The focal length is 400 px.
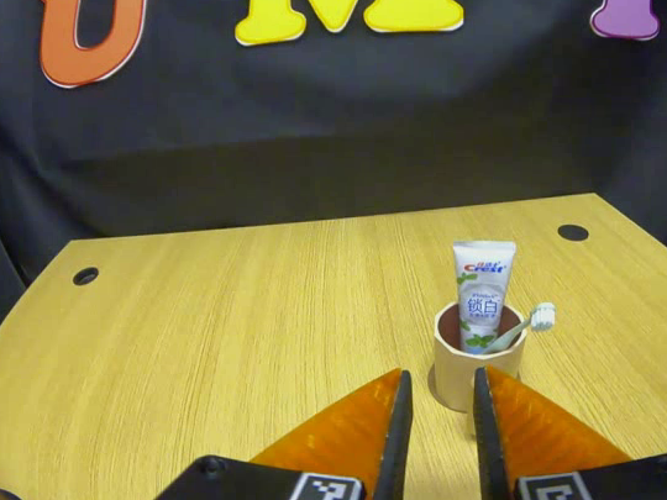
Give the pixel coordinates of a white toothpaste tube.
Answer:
[483, 290]

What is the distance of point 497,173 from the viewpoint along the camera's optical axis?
531 mm

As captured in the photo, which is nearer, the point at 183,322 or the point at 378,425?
the point at 378,425

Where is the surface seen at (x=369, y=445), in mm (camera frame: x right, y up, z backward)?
(6, -61, -96)

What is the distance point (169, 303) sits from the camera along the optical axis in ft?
1.655

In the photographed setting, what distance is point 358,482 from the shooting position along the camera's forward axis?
73 millimetres

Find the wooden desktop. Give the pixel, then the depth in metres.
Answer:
(219, 342), 0.440 metres

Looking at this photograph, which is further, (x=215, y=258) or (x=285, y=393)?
(x=215, y=258)

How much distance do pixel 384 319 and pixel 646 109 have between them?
1.773ft

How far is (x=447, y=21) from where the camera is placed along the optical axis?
0.386 m

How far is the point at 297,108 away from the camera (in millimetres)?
474

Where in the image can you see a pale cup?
(461, 380)

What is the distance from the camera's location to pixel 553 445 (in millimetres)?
81

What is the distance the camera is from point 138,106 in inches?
19.06

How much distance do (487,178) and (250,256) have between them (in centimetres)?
36.9

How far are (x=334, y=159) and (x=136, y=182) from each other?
316 millimetres

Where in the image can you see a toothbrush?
(532, 319)

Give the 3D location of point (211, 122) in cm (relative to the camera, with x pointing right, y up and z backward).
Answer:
(-17.2, 18.3, -48.8)

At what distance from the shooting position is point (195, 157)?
521mm

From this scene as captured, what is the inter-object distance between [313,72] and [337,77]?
0.032 metres

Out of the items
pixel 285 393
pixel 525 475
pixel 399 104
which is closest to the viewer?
pixel 525 475
